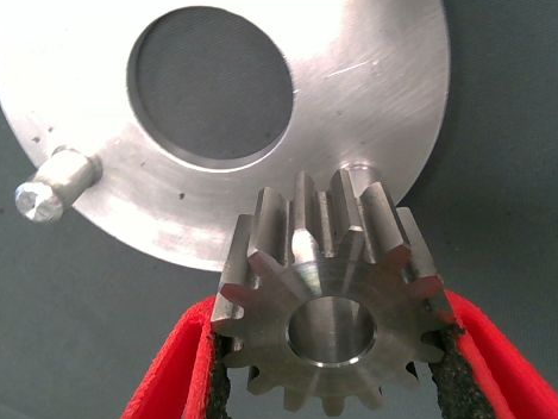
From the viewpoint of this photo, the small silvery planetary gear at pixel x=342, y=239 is 74 millimeters away.
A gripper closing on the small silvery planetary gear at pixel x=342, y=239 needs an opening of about 37 millimeters.
